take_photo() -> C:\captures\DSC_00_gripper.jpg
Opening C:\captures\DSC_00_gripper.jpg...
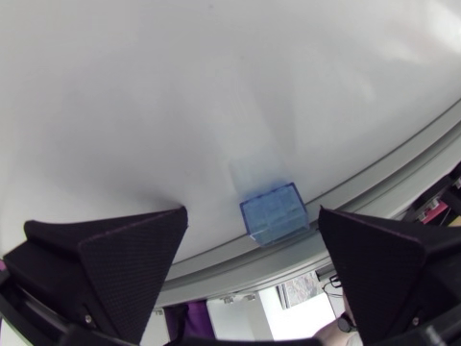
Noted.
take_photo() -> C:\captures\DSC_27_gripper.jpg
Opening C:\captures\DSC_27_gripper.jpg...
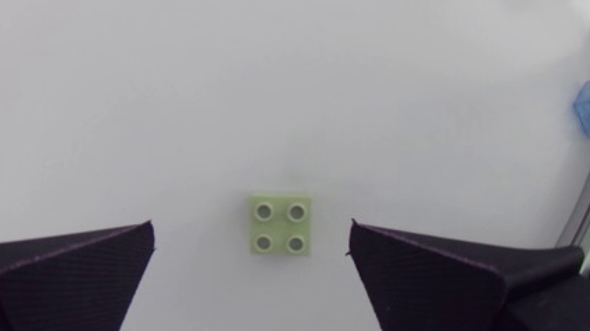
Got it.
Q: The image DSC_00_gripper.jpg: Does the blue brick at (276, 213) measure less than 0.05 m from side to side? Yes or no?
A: yes
